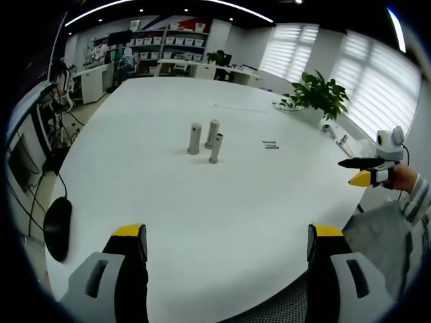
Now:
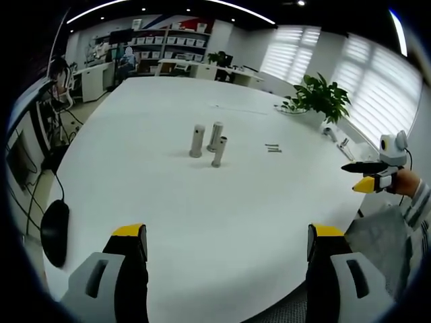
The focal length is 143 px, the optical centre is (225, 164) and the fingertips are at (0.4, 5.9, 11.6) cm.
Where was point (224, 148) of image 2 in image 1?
[220, 144]
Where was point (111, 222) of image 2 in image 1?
[111, 220]
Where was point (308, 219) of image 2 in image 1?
[306, 216]
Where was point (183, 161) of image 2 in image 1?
[181, 159]
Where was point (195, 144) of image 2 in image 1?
[193, 141]
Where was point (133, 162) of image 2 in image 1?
[133, 160]
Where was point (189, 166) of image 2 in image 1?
[187, 163]
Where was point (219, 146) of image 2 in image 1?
[215, 143]
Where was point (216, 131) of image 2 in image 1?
[213, 129]
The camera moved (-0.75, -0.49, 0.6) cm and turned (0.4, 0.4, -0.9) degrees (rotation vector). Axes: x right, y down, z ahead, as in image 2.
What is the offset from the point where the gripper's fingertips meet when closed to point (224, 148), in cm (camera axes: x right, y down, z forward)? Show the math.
In image 1: (220, 144)
Lens distortion: small
Corrected for the turn = (220, 144) rotated by (-0.4, -0.4, 0.9) degrees = (219, 145)
Shift in x = 219 - 224 = -5 px, too small to triangulate
Depth ≈ 25.6 cm
Right of the camera = (x - centre x) * depth / focal length = (224 - 225) * 25.6 / 143 = -0.2 cm
Down from the camera = (y - centre y) * depth / focal length = (148 - 164) * 25.6 / 143 = -2.9 cm
Offset = (right, down, depth) - fingertips = (-0.2, -2.9, 25.6) - (0.4, 5.9, 11.6) = (-0.6, -8.8, 14.0) cm
Between the fingers? no
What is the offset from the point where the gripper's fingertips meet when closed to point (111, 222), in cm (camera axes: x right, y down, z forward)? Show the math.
In image 1: (111, 220)
Lens distortion: too large to triangulate
Depth ≈ 13.9 cm
Right of the camera ≈ -15.8 cm
Down from the camera ≈ 8.1 cm
Offset = (right, down, depth) - fingertips = (-15.8, 8.1, 13.9) - (0.4, 5.9, 11.6) = (-16.2, 2.2, 2.3) cm
Between the fingers? no
